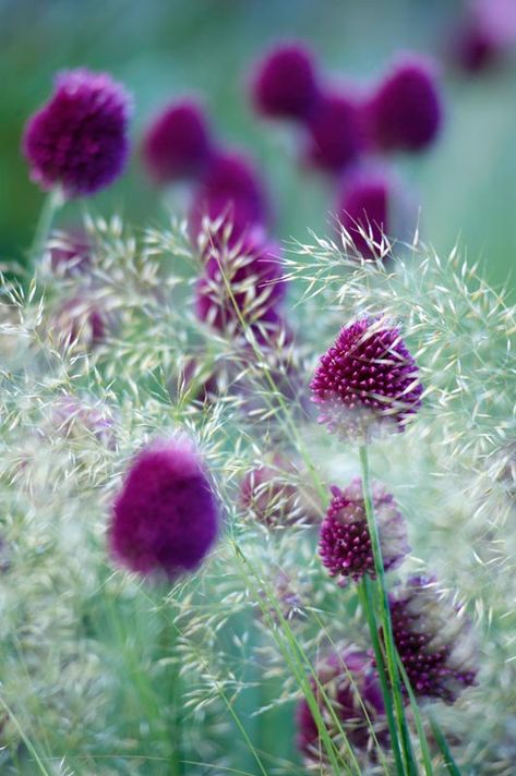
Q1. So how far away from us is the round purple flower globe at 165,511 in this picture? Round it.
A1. Around 0.39 metres.

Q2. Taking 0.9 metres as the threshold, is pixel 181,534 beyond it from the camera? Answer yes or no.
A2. No.

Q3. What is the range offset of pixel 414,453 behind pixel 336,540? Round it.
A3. Around 0.07 metres.

